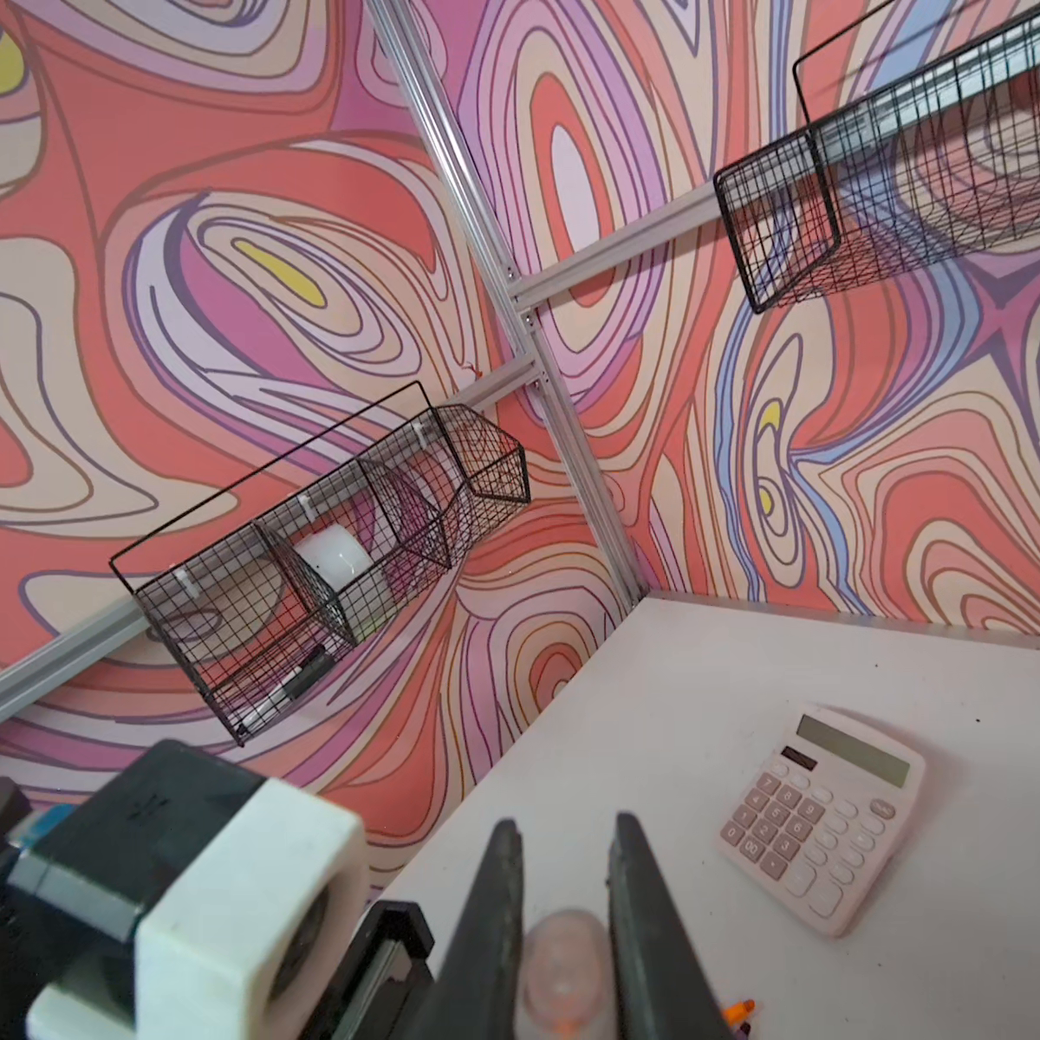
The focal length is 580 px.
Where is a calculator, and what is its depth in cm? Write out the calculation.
Position in the image: (819, 817)
Edge pixels: (773, 896), (873, 728)
Span in pixels = √((873 - 773)² + (896 - 728)²) = 196 px
Actual span ≈ 14.8 cm
Depth = focal length · actual span / span in pixels = 580 · 14.8 / 196 = 43.8 cm
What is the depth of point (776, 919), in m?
0.43
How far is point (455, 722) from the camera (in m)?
0.76
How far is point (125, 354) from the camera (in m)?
0.55
